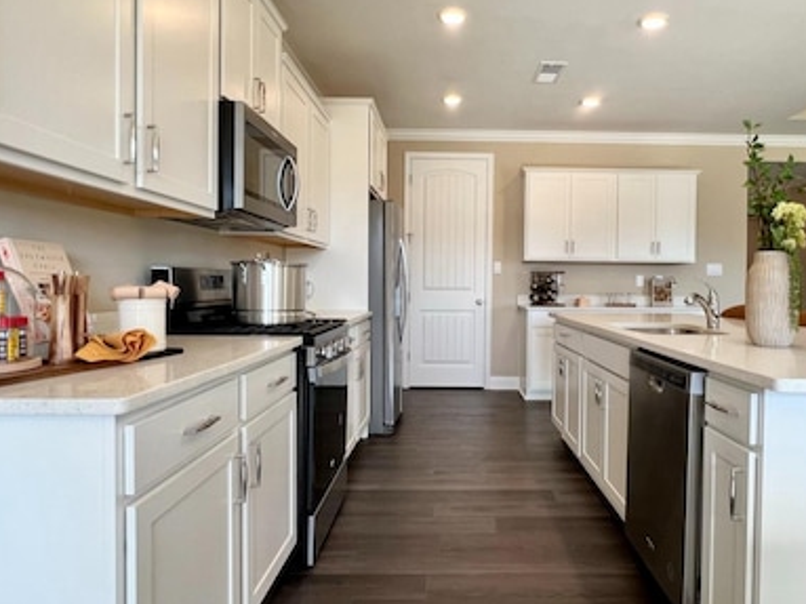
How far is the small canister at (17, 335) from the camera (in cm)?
129.4
